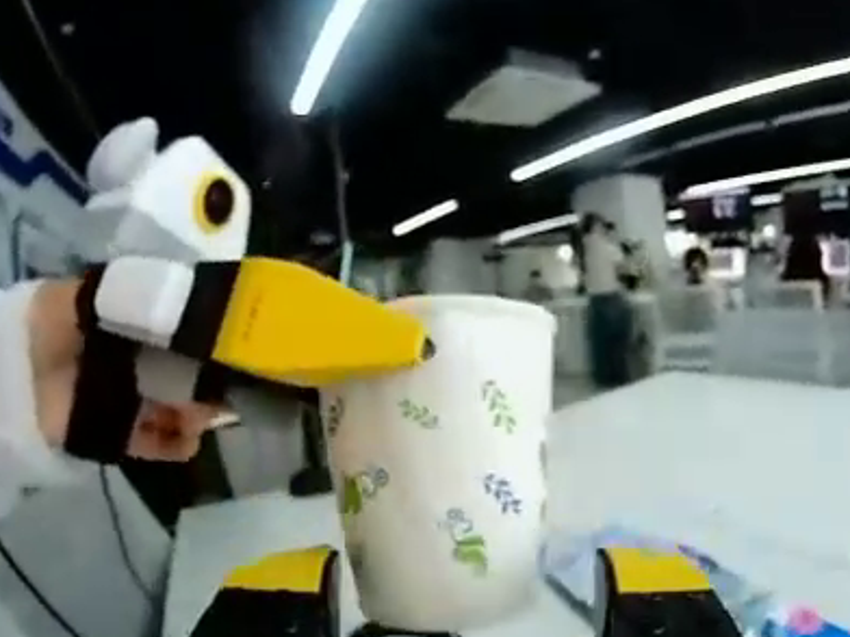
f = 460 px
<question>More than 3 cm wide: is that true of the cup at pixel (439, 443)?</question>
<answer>Yes</answer>
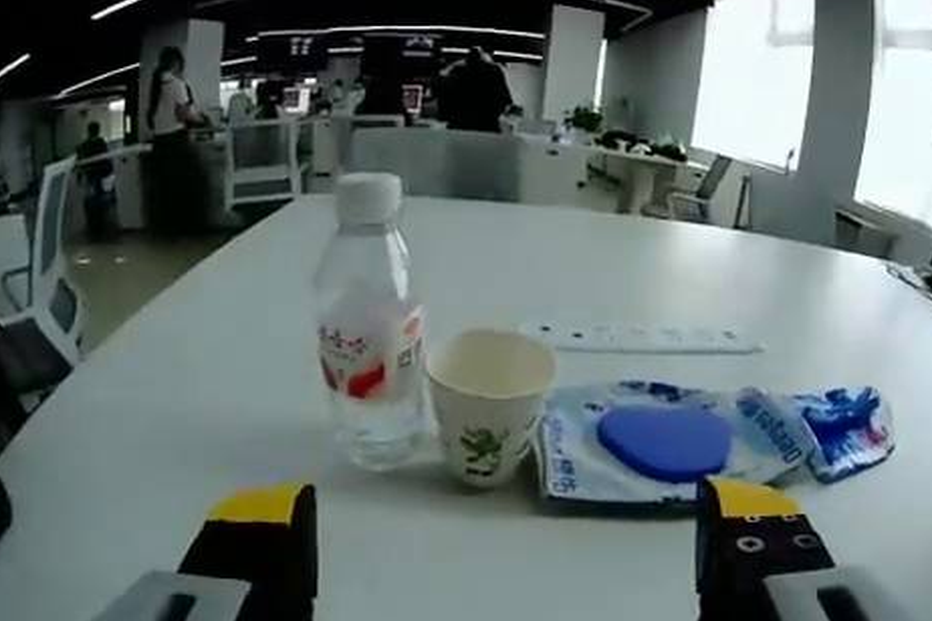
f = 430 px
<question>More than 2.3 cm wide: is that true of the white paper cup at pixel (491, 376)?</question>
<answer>Yes</answer>
